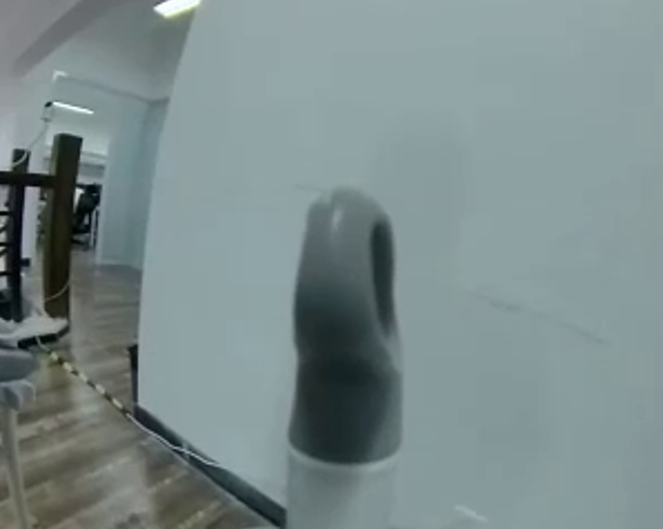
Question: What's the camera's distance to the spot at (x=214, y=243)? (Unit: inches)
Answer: Around 40.0 inches

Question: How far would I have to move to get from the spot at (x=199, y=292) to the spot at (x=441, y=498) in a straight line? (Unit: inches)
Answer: Around 36.6 inches

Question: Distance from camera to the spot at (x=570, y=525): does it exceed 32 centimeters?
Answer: Yes

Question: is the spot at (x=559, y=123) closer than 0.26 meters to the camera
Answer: No

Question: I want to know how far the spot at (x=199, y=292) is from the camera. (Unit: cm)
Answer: Around 104.5 centimeters

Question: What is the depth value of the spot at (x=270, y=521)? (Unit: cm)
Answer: Around 87.6 centimeters

